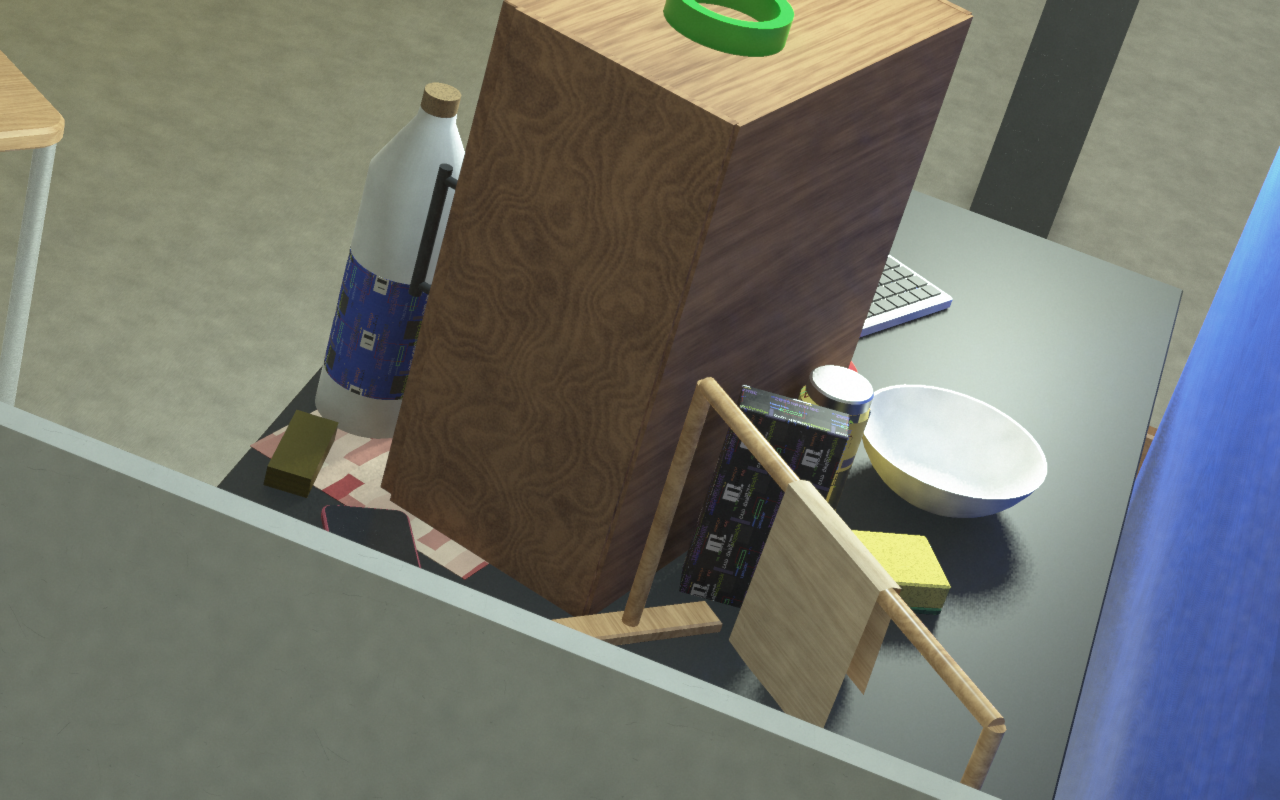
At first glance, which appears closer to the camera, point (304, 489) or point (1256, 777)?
point (1256, 777)

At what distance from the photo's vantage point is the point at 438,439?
7.032 feet

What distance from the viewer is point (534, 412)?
6.822 feet

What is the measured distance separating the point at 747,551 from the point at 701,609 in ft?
0.197

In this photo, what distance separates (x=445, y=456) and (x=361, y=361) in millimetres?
135

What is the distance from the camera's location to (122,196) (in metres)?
4.234

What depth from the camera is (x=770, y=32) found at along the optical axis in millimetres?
1997

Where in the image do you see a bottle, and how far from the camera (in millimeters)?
(386, 272), 2179 millimeters

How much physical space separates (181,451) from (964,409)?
1536 millimetres

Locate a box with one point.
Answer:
(754, 493)

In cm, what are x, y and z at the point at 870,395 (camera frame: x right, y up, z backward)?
(19.4, 0.4, -224.6)

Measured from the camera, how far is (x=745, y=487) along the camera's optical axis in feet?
7.006

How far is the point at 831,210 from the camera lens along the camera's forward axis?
213.3 cm

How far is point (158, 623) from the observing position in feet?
4.880

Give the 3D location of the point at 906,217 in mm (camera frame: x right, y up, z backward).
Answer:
(289, 198, -2890)

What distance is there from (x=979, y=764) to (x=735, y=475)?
44.9cm

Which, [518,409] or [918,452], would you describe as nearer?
[518,409]

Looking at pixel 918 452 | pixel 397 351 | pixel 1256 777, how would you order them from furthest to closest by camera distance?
pixel 918 452 → pixel 397 351 → pixel 1256 777

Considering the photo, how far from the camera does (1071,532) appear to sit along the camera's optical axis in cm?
243.1
